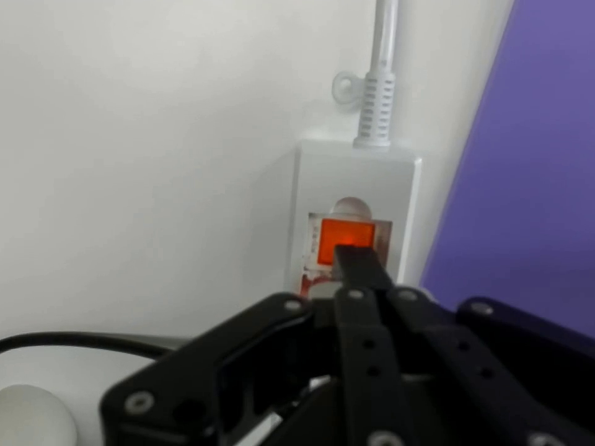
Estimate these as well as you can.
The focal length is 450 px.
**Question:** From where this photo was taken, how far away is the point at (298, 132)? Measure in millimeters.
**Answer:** 213 millimetres

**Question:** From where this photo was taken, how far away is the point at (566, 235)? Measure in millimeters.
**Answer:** 213 millimetres

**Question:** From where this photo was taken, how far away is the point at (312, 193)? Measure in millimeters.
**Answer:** 181 millimetres

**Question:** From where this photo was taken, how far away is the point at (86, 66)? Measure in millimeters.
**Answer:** 214 millimetres

